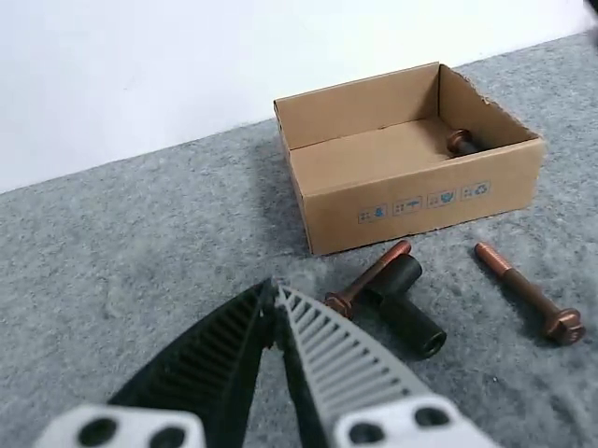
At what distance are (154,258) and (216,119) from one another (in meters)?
0.19

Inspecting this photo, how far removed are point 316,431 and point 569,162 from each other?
0.32 meters

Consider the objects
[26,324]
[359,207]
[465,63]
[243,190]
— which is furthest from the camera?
[465,63]

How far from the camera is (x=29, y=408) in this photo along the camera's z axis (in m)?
0.24

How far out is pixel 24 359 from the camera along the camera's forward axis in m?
0.26

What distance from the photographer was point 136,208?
371 millimetres

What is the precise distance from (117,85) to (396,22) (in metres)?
0.28

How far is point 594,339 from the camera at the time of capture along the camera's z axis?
0.677ft

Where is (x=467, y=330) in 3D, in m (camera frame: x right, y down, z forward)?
(0.088, 0.057, 0.223)

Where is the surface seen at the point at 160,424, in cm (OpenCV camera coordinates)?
(-2.4, 3.4, 7.2)

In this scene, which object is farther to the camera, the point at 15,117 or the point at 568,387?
the point at 15,117

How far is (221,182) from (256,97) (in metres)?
0.12

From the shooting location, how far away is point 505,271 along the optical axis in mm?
240

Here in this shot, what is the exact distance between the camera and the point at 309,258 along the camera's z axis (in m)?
0.28

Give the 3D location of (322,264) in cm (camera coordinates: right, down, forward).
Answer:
(1.5, 2.7, 27.8)

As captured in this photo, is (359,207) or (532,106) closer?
(359,207)

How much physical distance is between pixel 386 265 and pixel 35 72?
1.183 feet

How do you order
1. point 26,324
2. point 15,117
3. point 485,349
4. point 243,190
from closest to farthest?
point 485,349
point 26,324
point 243,190
point 15,117

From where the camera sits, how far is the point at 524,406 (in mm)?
190

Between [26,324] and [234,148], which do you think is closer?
[26,324]

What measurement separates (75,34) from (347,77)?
0.26 metres

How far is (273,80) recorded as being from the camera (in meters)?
0.44

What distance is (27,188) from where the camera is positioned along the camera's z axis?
43.8 cm
